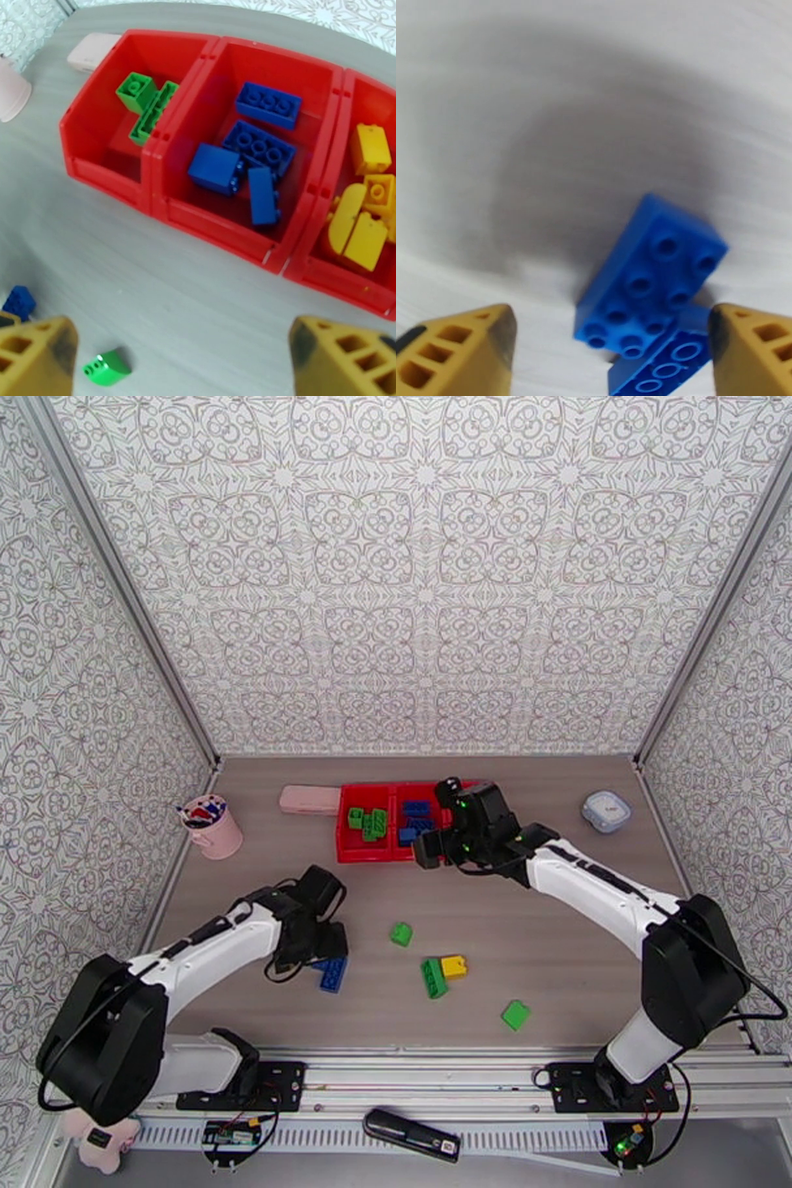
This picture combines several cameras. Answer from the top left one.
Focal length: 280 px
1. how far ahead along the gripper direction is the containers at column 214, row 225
121 millimeters.
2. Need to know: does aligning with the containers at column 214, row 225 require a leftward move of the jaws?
No.
